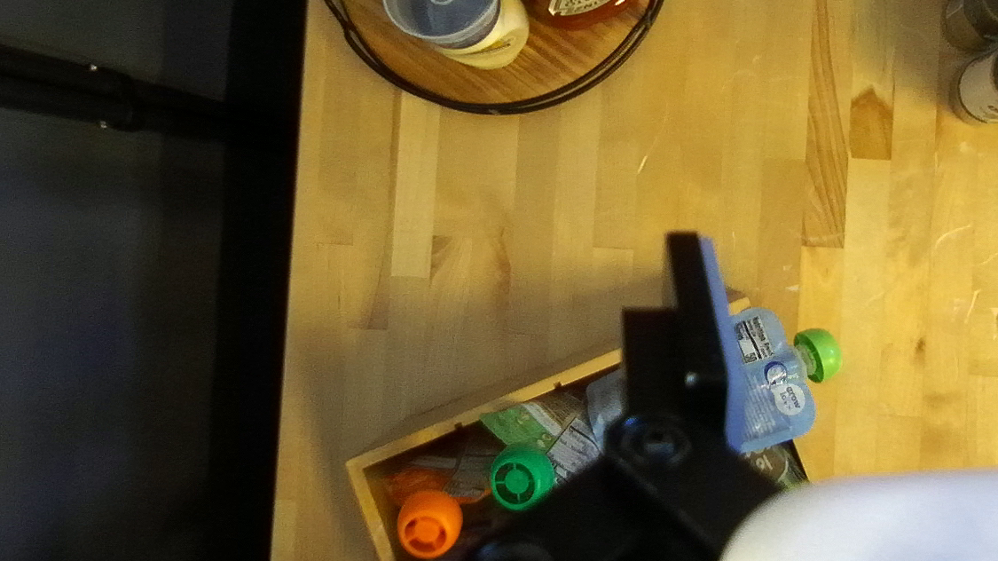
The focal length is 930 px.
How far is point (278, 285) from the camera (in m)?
0.92
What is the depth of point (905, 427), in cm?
62.0
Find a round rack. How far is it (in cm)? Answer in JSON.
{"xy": [569, 58], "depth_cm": 62.4}
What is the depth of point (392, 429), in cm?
65.2
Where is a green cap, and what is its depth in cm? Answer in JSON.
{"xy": [522, 470], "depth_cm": 48.6}
